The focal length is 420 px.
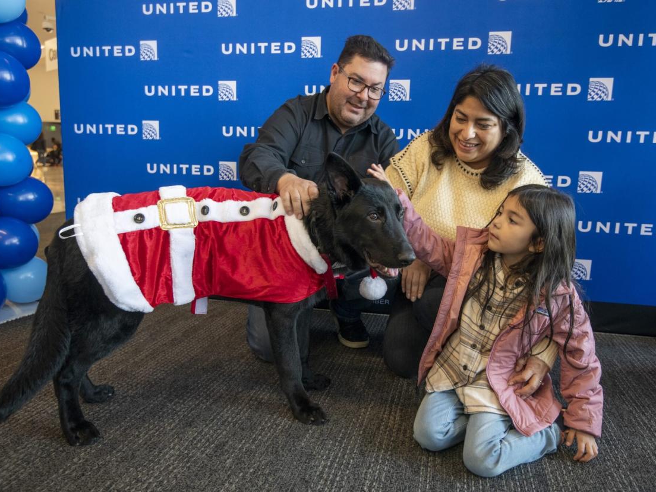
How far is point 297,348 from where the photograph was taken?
5.34 ft

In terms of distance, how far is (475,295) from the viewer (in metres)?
1.54

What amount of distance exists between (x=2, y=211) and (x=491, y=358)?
2837 millimetres

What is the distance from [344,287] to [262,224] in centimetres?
99

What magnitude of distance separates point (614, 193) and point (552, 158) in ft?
1.36

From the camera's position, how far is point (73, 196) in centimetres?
340

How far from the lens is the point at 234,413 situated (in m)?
1.71

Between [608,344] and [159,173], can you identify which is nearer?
[608,344]

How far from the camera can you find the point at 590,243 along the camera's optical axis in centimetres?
259

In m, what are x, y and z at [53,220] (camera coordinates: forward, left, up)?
(5.79, 3.67, 0.34)

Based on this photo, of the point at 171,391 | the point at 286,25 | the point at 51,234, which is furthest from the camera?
the point at 51,234

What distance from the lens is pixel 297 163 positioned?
2.31m

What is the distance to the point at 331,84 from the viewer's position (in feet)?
7.21

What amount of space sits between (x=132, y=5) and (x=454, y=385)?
10.5ft

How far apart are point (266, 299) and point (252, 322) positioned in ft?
2.19

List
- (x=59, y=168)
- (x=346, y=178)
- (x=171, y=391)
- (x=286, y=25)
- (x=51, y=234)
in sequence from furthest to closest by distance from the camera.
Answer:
(x=59, y=168) > (x=51, y=234) > (x=286, y=25) > (x=171, y=391) > (x=346, y=178)

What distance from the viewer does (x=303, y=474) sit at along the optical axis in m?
1.37

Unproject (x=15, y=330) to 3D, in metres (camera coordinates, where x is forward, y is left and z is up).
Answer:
(2.46, 1.76, -0.48)

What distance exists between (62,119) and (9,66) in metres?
0.92

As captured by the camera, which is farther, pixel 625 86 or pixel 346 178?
pixel 625 86

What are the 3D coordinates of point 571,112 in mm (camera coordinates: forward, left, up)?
(2477, -1456, 801)

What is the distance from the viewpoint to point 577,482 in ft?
4.41

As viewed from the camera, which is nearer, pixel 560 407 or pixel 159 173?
pixel 560 407
